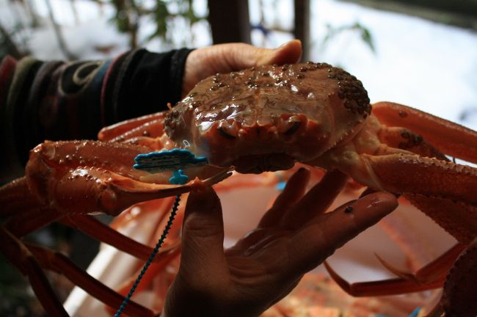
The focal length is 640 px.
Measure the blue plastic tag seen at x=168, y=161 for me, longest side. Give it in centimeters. 4.3 cm
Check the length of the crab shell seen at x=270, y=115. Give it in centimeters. 13.9 cm
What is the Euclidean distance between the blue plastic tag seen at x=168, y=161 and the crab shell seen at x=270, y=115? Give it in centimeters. 7.9 cm
